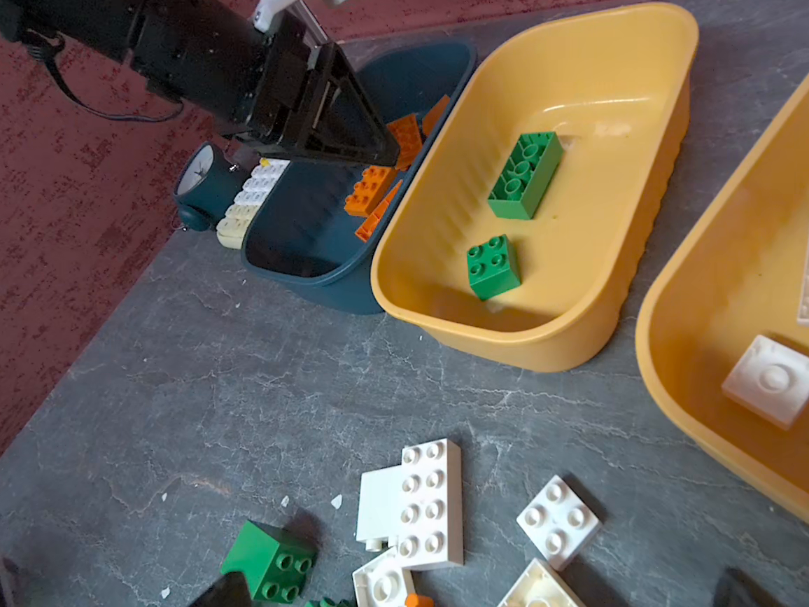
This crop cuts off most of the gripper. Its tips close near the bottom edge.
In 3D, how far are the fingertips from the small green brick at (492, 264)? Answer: roughly 9.7 inches
